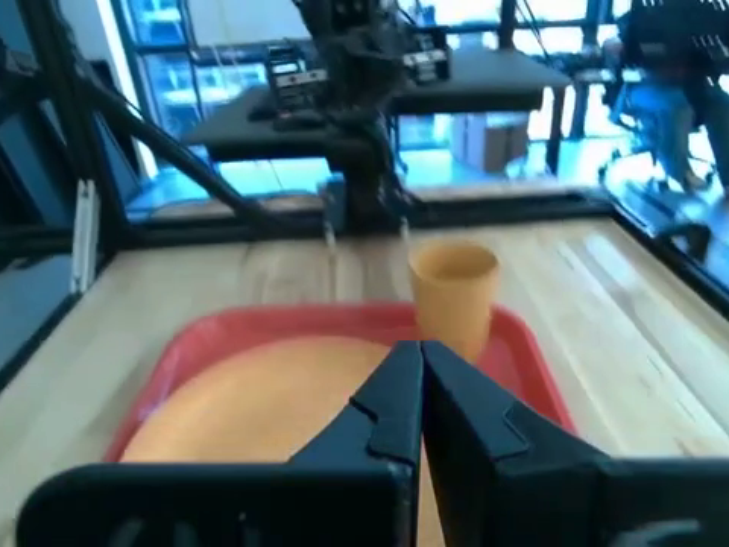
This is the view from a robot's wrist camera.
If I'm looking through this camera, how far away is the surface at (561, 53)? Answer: 241.8 centimeters
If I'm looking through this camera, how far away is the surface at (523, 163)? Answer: 314.4 centimeters
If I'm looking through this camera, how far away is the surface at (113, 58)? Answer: 312.4 centimeters
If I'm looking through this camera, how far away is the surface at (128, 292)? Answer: 61.7 centimeters
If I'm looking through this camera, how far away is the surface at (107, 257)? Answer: 70.0 centimeters
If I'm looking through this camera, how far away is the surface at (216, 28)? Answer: 289.8 centimeters
